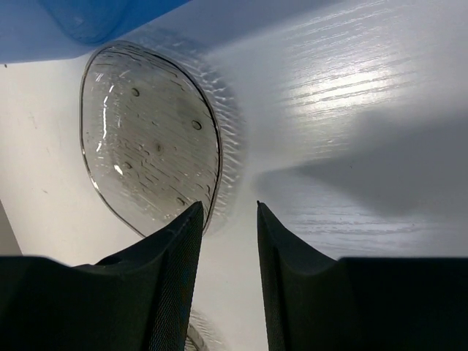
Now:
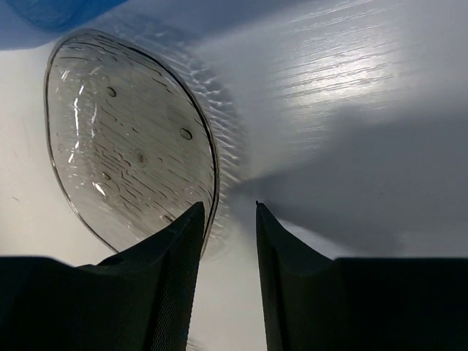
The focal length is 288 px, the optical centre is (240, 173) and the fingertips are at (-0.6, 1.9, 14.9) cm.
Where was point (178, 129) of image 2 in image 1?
[190, 121]
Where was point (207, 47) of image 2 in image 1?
[214, 54]
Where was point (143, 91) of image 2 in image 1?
[162, 91]
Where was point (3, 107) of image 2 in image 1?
[41, 109]
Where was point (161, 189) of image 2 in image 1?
[174, 174]
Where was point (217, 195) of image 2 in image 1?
[220, 177]
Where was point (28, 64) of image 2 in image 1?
[68, 72]
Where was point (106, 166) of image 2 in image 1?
[128, 156]
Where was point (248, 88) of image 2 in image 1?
[247, 86]
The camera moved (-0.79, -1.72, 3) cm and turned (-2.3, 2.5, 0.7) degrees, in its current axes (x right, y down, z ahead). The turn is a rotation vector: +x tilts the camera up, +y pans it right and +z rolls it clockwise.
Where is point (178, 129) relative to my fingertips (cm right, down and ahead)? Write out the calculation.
Same point in image 1: (190, 121)
Lens distortion: small
Corrected for the turn = (190, 121) rotated by (2.3, -2.5, -0.7) degrees = (176, 109)
Shift in y = 109 - 129 = -20 px
Pixels from centre = 109 - 173 = -64 px
Depth = (focal length * move down - pixels from centre * move ahead) / shift = (288 * (-1.72) - (-64) * 3) / (-20) = (-495.36 - (-192)) / (-20) = -303.36 / (-20) = 15.2 cm
Right of the camera = (x - centre x) * depth / focal length = (178 - 240) * 15.2 / 288 = -3.3 cm
Down from the camera = (y - centre y) * depth / focal length = (129 - 173) * 15.2 / 288 = -2.3 cm
Offset = (right, down, depth) - fingertips = (-3.3, -2.3, 15.2) - (-0.6, 1.9, 14.9) = (-2.7, -4.2, 0.3) cm
Between the fingers? no
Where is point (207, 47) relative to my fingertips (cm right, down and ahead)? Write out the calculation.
Same point in image 1: (214, 54)
Lens distortion: small
Corrected for the turn = (214, 54) rotated by (2.3, -2.5, -0.7) degrees = (199, 40)
Shift in x = 199 - 207 = -8 px, too small to triangulate
Depth by eye ≈ 13.3 cm
Right of the camera = (x - centre x) * depth / focal length = (207 - 240) * 13.3 / 288 = -1.5 cm
Down from the camera = (y - centre y) * depth / focal length = (47 - 173) * 13.3 / 288 = -5.8 cm
Offset = (right, down, depth) - fingertips = (-1.5, -5.8, 13.3) - (-0.6, 1.9, 14.9) = (-0.9, -7.7, -1.6) cm
Between the fingers? no
